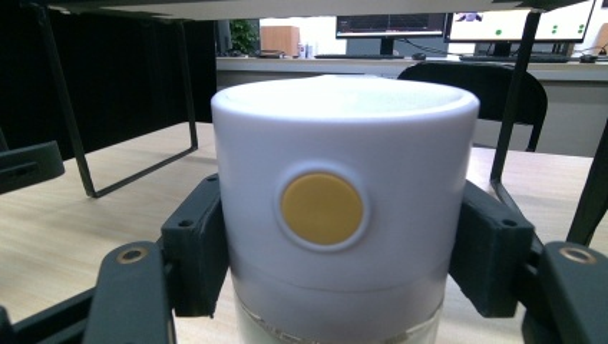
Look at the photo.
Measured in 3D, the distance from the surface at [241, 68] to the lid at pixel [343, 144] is 1794 millimeters.
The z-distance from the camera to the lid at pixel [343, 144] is 54 millimeters.
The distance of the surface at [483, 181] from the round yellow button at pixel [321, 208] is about 448 millimeters.
